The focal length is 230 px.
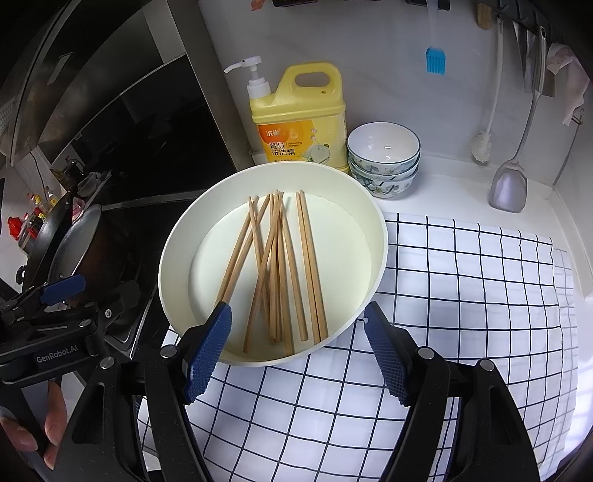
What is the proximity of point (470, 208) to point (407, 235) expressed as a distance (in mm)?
162

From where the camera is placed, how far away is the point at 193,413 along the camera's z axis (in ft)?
0.73

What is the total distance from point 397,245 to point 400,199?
101 mm

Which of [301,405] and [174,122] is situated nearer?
[301,405]

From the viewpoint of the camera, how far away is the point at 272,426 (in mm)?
207

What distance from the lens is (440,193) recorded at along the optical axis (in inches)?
13.91

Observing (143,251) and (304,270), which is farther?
(143,251)

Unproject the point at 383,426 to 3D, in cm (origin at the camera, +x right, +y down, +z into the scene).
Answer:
(9.5, 19.3, 18.7)

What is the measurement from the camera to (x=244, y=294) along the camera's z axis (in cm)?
28.7

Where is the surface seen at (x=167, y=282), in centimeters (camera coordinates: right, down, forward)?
(-17.2, 3.9, 26.6)

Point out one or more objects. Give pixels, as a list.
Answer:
- pan (55, 230)
- bottles (37, 203)

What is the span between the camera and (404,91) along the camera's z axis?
0.908 ft

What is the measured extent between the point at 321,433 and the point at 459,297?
0.24 meters

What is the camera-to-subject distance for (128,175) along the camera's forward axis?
44.9 centimetres

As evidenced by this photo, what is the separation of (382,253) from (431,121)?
29.1cm

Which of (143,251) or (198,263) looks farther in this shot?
(143,251)

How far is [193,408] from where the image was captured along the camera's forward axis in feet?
0.74

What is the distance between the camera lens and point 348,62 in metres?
0.26
